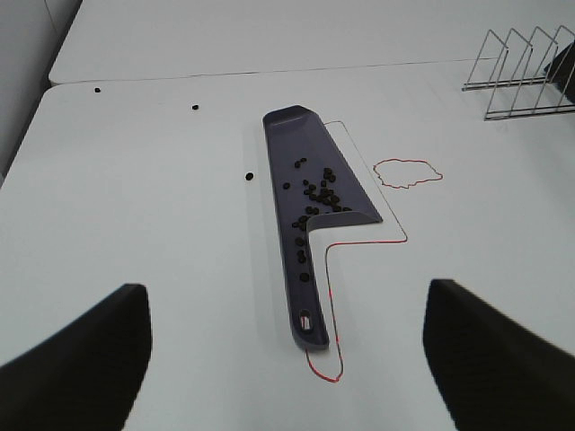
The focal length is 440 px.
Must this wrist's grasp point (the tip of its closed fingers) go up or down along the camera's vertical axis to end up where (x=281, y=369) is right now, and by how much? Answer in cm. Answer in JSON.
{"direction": "down", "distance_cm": 10.8}

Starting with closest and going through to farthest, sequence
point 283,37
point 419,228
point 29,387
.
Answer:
1. point 29,387
2. point 419,228
3. point 283,37

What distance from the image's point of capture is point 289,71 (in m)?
0.682

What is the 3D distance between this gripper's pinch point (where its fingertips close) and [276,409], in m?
0.252

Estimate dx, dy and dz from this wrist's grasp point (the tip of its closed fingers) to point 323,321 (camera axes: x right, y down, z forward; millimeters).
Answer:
(33, 75, 259)

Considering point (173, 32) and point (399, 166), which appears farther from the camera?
point (173, 32)

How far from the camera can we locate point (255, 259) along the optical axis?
0.436 metres

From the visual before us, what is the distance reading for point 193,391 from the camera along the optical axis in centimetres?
34.7

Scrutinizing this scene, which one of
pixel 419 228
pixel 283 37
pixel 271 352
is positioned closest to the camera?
pixel 271 352

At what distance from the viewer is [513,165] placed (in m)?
0.540

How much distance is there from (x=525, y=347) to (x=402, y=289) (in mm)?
341

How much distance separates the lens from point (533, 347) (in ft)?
0.275

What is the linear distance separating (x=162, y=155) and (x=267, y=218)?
0.545 feet

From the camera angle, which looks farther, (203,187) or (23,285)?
(203,187)

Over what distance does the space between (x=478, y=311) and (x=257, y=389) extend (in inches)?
11.29

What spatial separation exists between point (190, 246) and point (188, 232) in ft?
0.064

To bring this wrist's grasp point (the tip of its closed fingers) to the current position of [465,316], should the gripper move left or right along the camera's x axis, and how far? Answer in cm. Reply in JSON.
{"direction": "right", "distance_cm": 4.0}

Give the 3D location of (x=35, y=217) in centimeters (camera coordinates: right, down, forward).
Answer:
(-26.3, 2.3, 47.1)

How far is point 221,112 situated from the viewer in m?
0.607

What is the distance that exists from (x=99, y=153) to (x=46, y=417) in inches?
20.40

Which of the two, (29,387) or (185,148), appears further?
(185,148)

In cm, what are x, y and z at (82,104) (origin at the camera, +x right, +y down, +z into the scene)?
(-27.9, -12.5, 61.3)

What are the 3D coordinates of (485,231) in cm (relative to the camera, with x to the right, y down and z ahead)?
(20.9, 3.7, 46.7)

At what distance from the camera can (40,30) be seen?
723 mm

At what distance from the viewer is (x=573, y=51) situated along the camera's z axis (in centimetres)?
64.2

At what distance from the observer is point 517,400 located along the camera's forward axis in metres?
0.079

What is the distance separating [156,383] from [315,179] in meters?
0.274
